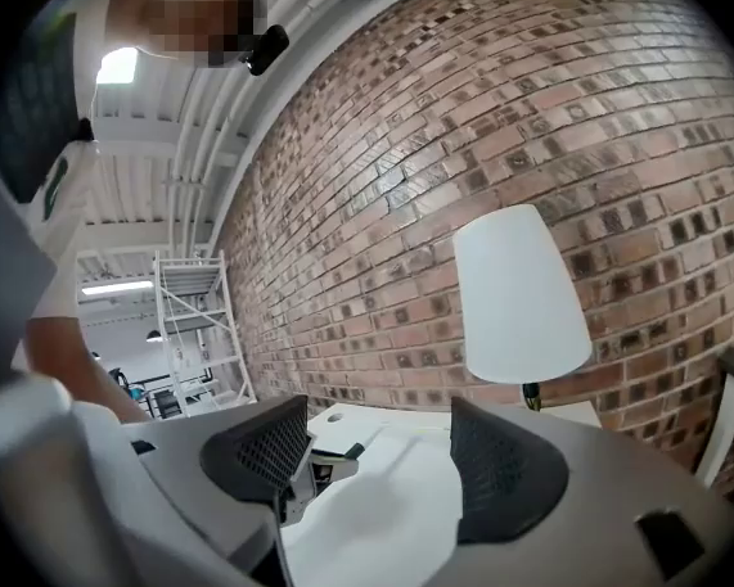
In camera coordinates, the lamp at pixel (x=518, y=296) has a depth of 15.6 centimetres.
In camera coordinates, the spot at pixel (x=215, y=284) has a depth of 192.1 centimetres.
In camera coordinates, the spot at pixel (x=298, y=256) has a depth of 80.4 centimetres.
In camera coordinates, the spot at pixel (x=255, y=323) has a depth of 123.9 centimetres.
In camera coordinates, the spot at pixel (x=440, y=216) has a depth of 42.2 centimetres.
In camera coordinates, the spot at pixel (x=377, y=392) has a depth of 59.3 centimetres.
